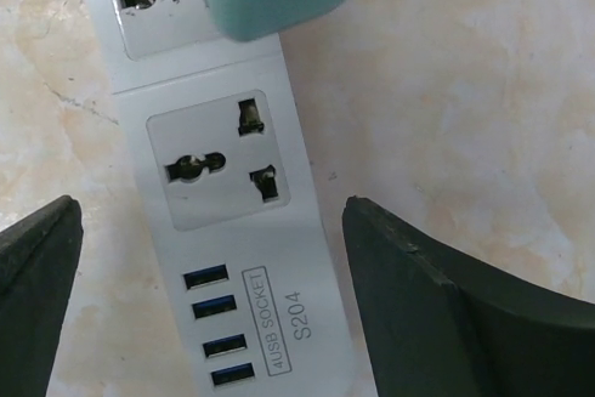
> Is the white power strip sitting more than 3 cm off the gripper's centerline?
no
> Is 3 cm forward too short, in the sense that the gripper's fingertips would stop short of the white power strip?
no
